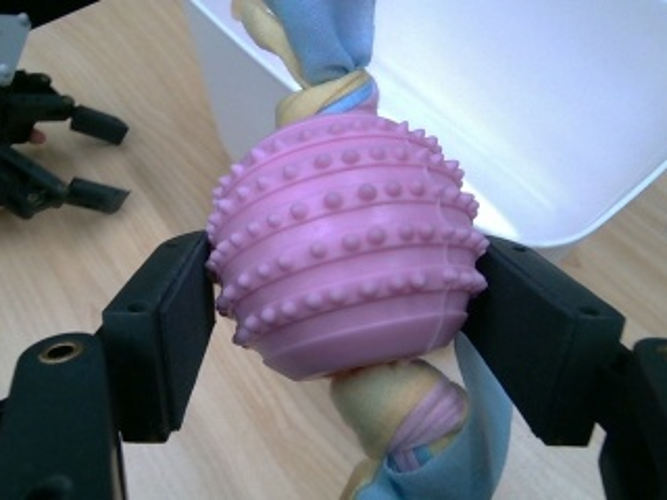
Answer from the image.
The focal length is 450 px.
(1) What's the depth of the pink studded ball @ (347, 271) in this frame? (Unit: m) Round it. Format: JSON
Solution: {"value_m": 0.08}
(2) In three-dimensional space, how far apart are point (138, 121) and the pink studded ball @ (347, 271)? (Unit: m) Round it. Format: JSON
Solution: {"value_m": 0.37}
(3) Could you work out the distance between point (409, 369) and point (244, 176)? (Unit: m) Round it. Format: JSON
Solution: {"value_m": 0.05}
